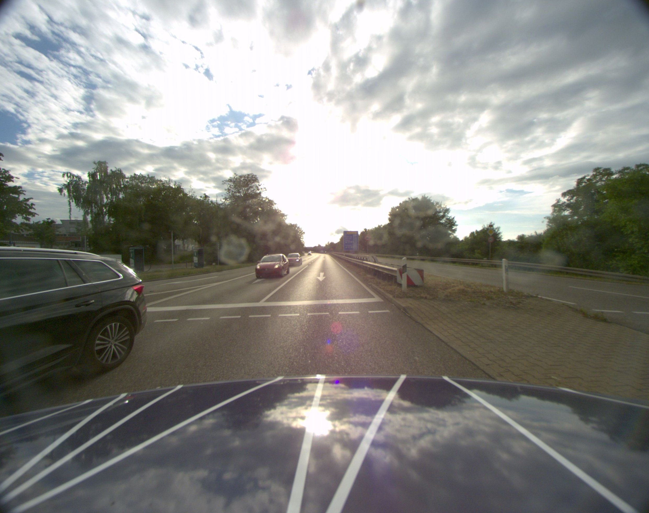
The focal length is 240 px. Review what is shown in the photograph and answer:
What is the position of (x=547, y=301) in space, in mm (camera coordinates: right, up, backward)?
(7150, -1442, -7663)

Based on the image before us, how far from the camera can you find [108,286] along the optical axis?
138 inches

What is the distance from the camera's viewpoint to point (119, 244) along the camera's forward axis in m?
33.8

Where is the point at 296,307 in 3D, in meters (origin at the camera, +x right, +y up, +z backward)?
(-0.83, -1.51, -7.06)

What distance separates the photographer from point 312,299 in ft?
26.9

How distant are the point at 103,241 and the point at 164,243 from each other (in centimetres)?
967

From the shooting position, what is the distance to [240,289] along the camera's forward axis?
10953 mm

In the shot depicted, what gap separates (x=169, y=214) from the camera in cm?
3953

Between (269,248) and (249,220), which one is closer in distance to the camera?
(249,220)

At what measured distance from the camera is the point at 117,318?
3274 mm

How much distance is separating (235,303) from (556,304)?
10.0m

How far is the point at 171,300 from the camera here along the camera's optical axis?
8.71m

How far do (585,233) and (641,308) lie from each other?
1414 cm

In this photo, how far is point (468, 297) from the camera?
279 inches

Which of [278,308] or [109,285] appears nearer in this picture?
[109,285]

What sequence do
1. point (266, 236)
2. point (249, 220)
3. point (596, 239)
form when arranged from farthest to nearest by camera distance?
1. point (266, 236)
2. point (249, 220)
3. point (596, 239)

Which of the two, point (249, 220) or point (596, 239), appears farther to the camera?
point (249, 220)

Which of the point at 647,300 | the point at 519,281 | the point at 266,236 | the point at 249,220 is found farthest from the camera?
the point at 266,236

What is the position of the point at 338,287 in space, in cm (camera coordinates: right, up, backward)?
(65, -139, -1071)

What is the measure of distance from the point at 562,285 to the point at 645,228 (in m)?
6.32

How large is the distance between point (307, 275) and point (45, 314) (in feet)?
46.3

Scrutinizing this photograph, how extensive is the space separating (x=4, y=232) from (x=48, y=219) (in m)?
37.7

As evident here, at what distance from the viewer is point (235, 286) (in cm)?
1198
